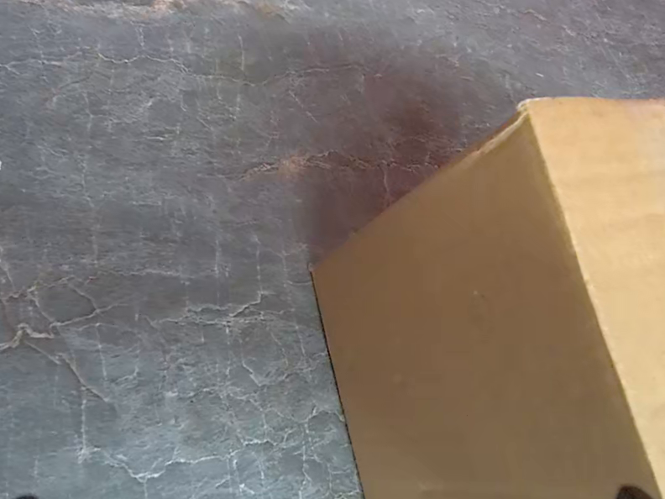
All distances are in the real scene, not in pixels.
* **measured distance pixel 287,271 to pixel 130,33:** 14.8 centimeters.
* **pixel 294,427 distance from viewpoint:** 27.8 centimeters.
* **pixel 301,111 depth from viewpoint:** 33.1 centimeters.
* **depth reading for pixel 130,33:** 29.9 centimeters.
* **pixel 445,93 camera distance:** 38.6 centimeters.
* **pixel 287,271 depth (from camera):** 29.9 centimeters.
